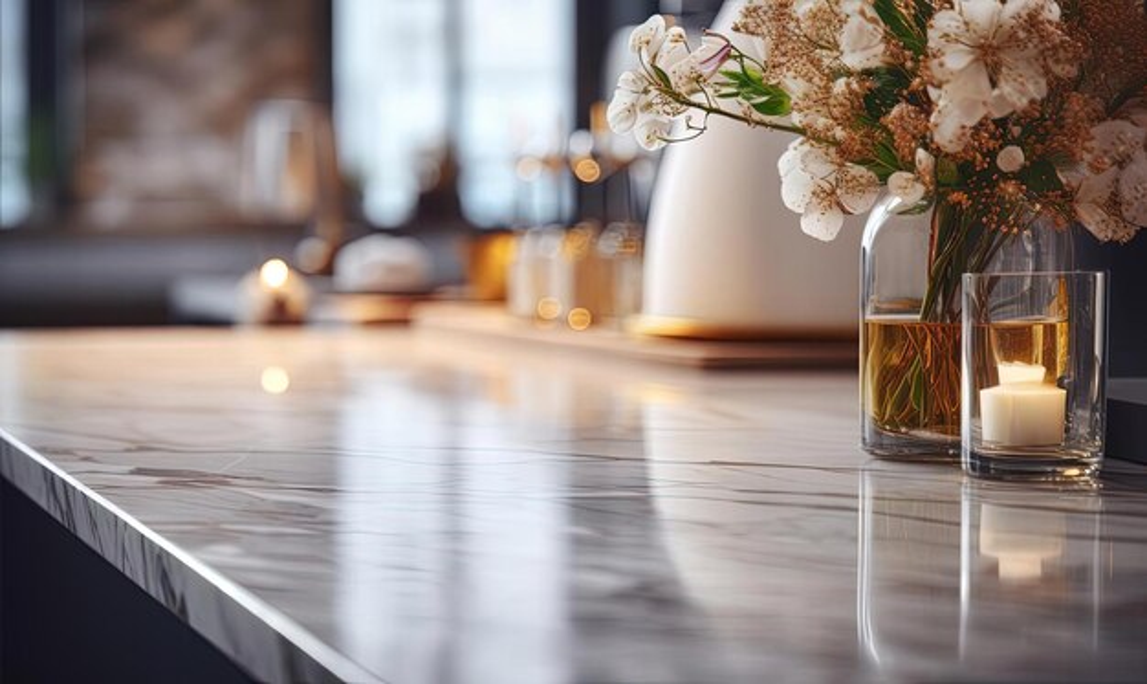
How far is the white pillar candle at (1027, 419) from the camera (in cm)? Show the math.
Opposite edges: (980, 414), (1065, 414)
True size ≈ 4.3 cm
Apparent size = 1065 - 980 = 85 px
Focal length ≈ 2340 px
Depth = focal length · true size / apparent size = 2340 · 4.3 / 85 = 118.4 cm
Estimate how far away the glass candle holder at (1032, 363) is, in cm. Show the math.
Opposite edges: (1032, 272), (1032, 478)
True size ≈ 10.5 cm
Apparent size = 478 - 272 = 206 px
Depth = focal length · true size / apparent size = 2340 · 10.5 / 206 = 119.3 cm
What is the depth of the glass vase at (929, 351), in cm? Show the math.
Opposite edges: (894, 197), (894, 460)
True size ≈ 14.4 cm
Apparent size = 460 - 197 = 263 px
Depth = focal length · true size / apparent size = 2340 · 14.4 / 263 = 128.1 cm
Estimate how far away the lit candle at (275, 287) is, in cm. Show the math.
Opposite edges: (240, 292), (311, 292)
True size ≈ 10.2 cm
Apparent size = 311 - 240 = 71 px
Depth = focal length · true size / apparent size = 2340 · 10.2 / 71 = 336.2 cm
